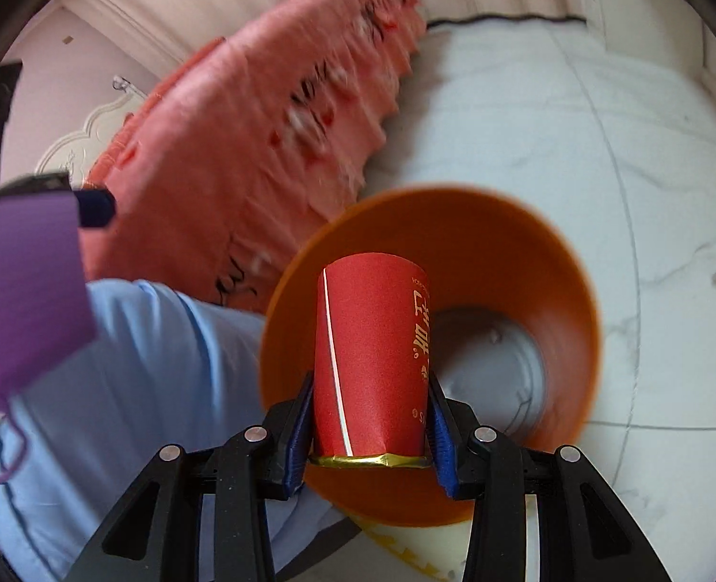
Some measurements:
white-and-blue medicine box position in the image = no white-and-blue medicine box in this image
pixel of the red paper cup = (372, 354)
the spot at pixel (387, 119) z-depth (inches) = 33.8
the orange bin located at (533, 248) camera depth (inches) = 7.4
